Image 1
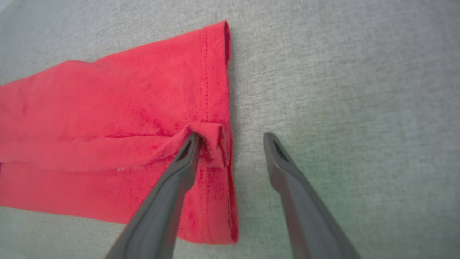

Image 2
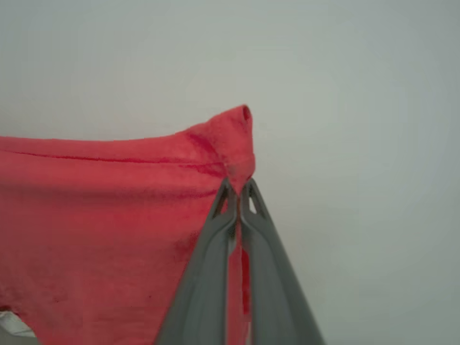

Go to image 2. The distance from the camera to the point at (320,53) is 21 cm.
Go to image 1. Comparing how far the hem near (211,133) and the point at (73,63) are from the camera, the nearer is the hem near (211,133).
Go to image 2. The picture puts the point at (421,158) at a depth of 24 cm.
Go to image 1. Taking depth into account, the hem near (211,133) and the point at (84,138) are 12 cm apart.
